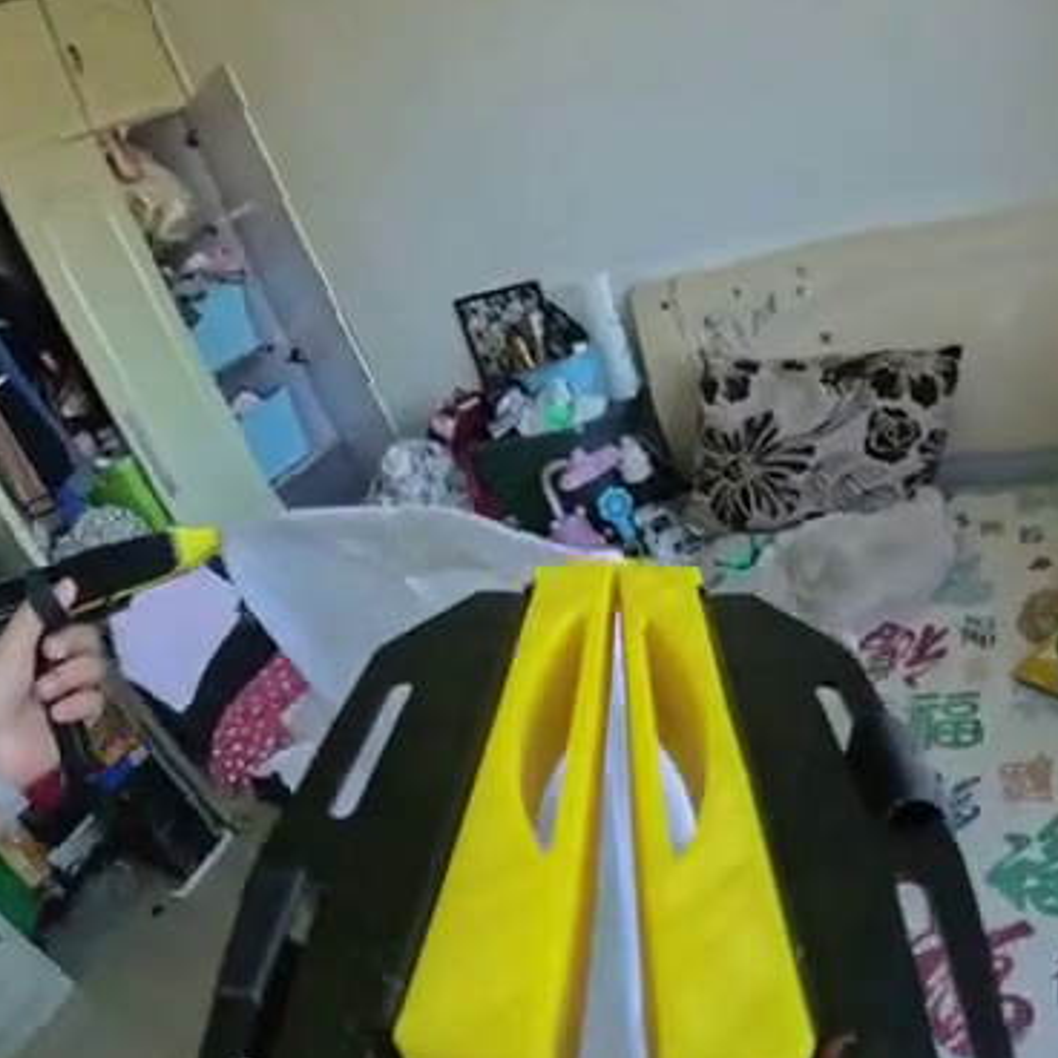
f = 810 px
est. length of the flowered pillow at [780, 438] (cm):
53.6
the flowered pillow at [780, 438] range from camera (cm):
164.9
